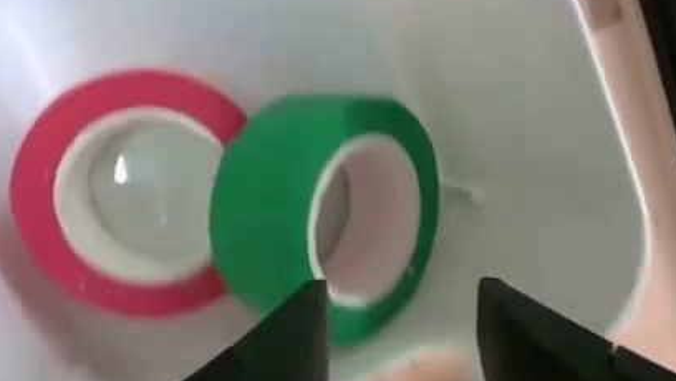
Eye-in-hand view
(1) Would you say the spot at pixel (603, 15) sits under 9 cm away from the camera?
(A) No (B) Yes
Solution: A
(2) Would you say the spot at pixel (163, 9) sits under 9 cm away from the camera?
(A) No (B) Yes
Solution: A
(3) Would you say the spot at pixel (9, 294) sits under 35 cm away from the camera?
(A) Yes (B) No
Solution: A
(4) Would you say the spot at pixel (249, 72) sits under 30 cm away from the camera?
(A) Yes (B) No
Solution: A
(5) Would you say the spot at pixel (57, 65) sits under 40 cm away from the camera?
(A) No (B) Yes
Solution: B
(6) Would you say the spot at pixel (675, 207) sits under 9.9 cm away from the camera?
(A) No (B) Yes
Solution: A
